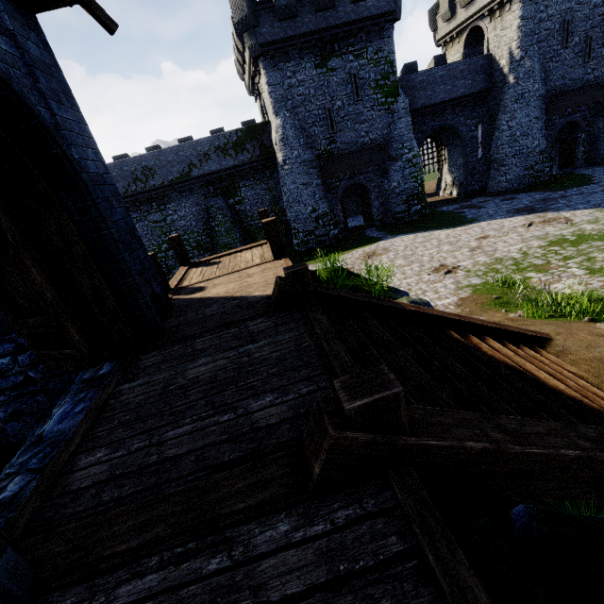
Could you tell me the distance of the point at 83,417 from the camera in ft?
11.0

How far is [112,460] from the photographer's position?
8.84ft

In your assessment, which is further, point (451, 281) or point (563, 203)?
point (563, 203)

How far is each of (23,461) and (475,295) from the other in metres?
12.7

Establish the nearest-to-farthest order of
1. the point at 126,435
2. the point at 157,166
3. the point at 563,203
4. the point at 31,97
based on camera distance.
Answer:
the point at 126,435, the point at 31,97, the point at 563,203, the point at 157,166

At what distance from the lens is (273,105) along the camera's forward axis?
22031 mm

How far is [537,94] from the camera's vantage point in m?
24.3

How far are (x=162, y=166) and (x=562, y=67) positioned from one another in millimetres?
33316

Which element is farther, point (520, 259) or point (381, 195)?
point (381, 195)

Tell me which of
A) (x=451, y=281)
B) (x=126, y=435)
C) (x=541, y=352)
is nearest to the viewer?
(x=126, y=435)

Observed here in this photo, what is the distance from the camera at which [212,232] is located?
27.0 m

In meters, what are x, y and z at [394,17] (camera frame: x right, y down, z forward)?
(6.44, -19.73, 20.94)

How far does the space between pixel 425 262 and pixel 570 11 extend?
25.9 meters

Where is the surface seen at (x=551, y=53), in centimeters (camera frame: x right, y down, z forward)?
(1981, -1974, 2397)

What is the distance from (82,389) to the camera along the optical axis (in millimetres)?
3998

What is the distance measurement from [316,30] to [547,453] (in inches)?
1049

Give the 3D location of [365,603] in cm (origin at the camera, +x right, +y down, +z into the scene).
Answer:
(30, 142, 142)

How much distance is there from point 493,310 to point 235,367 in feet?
32.0

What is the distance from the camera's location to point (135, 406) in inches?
132

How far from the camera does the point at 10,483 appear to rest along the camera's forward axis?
2.73 metres

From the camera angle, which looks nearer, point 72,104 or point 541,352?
point 72,104

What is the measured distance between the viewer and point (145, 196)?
83.3 feet

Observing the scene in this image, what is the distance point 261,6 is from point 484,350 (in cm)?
2526
